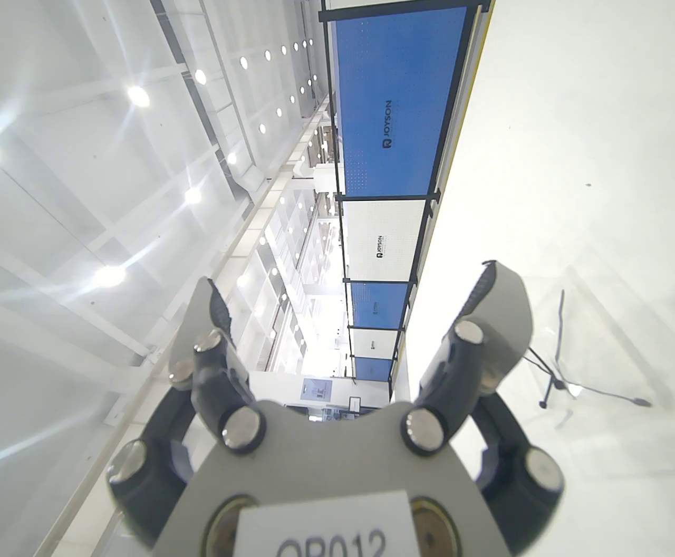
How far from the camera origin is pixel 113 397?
4.830 m

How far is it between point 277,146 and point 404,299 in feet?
26.678

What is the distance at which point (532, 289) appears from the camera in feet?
0.721

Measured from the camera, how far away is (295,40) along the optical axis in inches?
317.99

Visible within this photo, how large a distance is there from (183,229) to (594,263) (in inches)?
293.30

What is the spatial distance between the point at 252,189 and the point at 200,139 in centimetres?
197.9

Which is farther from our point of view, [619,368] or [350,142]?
[350,142]

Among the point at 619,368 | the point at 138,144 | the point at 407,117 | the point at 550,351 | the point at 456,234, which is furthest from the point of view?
the point at 138,144

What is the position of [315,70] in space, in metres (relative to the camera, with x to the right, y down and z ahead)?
(-0.969, -7.550, 9.132)

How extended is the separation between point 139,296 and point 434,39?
6727 millimetres

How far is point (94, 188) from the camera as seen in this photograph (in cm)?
436.6

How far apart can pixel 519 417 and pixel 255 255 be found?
798.6cm

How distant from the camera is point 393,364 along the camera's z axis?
506.1 cm

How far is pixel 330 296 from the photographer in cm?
801.8

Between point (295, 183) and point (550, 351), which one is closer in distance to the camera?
point (550, 351)

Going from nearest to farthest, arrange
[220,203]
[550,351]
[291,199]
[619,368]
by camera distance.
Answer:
[619,368] → [550,351] → [220,203] → [291,199]

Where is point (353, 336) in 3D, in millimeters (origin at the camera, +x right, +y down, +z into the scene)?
(240, 1287, 4387)

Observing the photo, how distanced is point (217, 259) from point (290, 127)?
6076mm

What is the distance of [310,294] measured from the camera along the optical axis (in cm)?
805.9

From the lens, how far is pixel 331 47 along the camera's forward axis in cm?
176.7

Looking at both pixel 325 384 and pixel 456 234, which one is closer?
pixel 456 234

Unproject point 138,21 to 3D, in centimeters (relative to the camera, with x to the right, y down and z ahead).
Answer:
(-399.1, -479.5, 455.1)

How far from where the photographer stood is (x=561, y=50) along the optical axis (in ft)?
0.612
